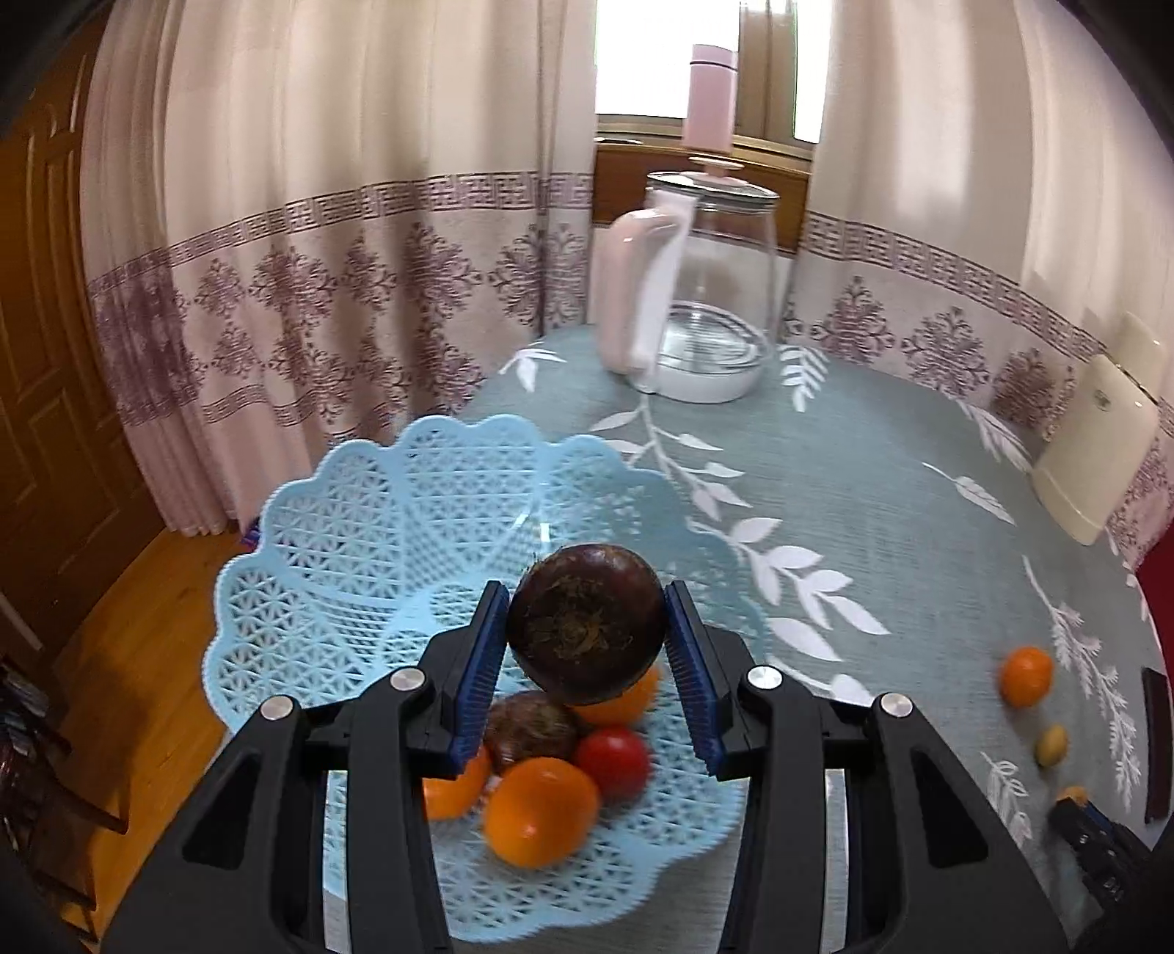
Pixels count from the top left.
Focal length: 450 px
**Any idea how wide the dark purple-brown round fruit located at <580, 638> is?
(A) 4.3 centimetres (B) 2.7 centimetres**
(A) 4.3 centimetres

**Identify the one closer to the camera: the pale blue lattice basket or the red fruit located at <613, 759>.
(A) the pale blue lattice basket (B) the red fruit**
(B) the red fruit

